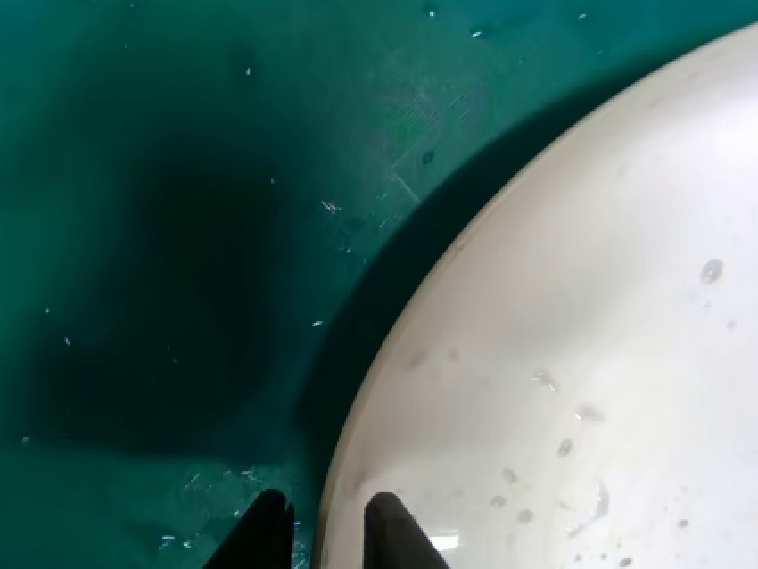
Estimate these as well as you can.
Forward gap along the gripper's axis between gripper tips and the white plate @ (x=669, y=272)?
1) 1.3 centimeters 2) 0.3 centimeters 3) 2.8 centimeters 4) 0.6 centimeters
3)
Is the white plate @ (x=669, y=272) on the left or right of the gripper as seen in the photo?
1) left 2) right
2)
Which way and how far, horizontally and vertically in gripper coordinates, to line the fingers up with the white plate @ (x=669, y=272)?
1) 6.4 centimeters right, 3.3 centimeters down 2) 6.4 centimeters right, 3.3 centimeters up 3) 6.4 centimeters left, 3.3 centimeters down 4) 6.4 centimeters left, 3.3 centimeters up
2)
